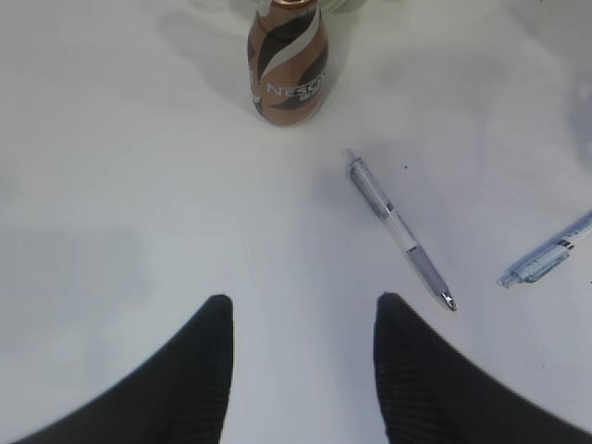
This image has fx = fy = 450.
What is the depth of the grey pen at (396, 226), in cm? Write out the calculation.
Physical size: about 14.5 cm
Endpoints: (347, 157), (455, 310)
Size in the image = sqrt((455 - 347)^2 + (310 - 157)^2) = 187 px
Distance = focal length * physical size / size in the image = 450 * 14.5 / 187 = 34.9 cm
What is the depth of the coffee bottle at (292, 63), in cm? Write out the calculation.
Physical size: about 5.4 cm
Endpoints: (248, 63), (326, 63)
Size in the image = 326 - 248 = 78 px
Distance = focal length * physical size / size in the image = 450 * 5.4 / 78 = 31.2 cm
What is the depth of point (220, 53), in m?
0.40
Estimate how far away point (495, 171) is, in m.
0.38
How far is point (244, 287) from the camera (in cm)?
34.5
